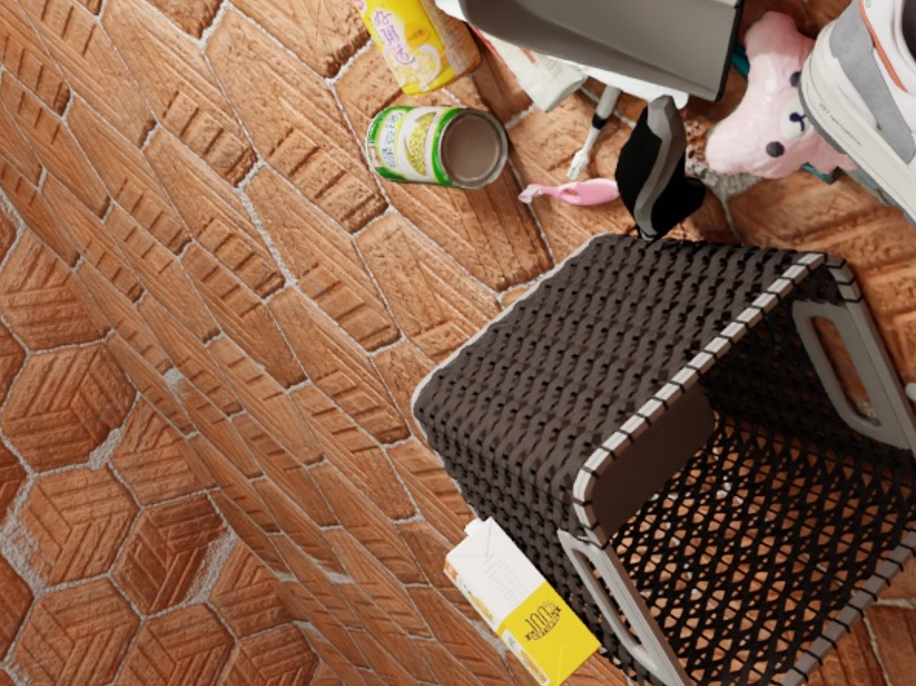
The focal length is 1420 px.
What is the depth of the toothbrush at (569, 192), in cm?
111.8
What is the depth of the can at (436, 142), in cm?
117.2
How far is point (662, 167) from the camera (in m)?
0.916
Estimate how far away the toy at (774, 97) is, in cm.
81.8
